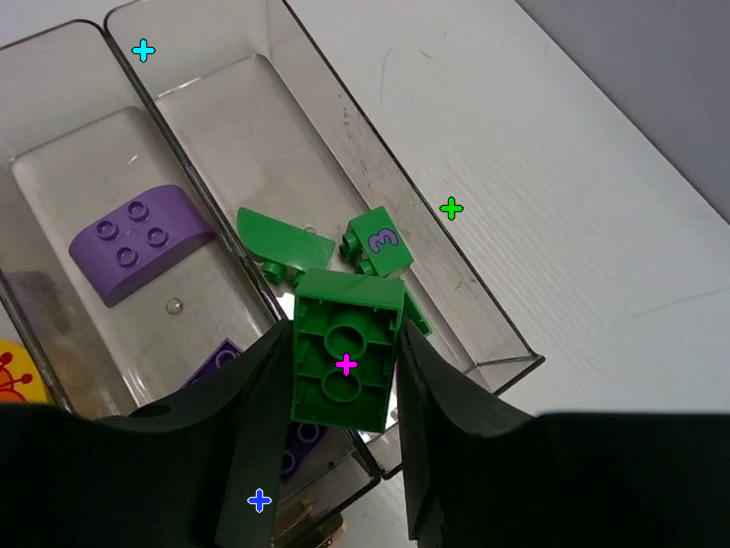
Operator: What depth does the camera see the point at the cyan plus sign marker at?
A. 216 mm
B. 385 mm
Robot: A
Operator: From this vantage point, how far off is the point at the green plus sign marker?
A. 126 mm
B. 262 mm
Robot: B
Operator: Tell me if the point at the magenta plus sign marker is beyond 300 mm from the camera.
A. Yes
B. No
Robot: B
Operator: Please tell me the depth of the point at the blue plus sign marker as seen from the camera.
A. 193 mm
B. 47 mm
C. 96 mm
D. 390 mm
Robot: C
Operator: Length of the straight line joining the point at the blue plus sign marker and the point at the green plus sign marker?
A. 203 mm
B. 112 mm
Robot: A
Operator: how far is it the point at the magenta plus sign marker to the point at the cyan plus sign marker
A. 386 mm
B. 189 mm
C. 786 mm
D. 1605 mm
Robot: B
